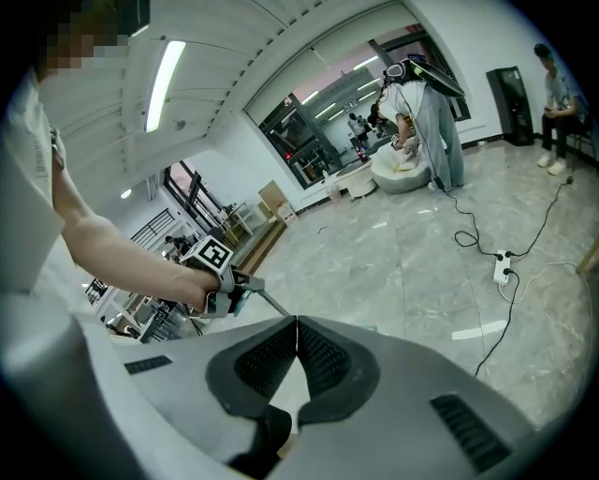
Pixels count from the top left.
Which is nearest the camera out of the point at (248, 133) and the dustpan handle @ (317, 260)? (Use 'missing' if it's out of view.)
missing

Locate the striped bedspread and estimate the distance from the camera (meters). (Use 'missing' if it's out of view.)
missing

